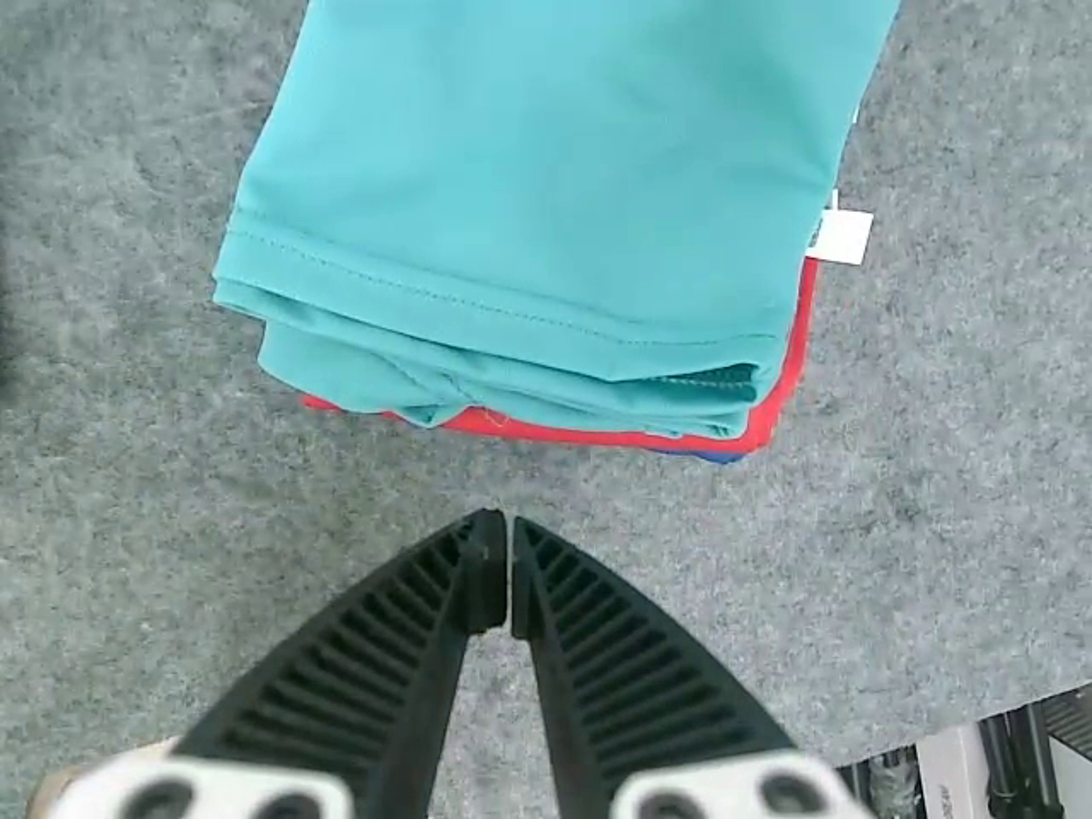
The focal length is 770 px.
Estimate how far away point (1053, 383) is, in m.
0.310
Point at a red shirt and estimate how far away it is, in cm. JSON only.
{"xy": [563, 432], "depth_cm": 22.9}
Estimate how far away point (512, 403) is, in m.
0.205
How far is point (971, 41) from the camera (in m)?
0.281
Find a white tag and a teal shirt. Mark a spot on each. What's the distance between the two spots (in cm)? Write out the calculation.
White tag: pixel (840, 232), depth ≈ 19.3 cm
Teal shirt: pixel (563, 171), depth ≈ 19.1 cm
Offset in the image plane ≈ 7.1 cm
Depth offset = 19.3 − 19.1 = 0.2 cm
Straight-line distance = √(offset in the image plane² + depth offset²) = √(7.1² + 0.2²) = 7.1 cm
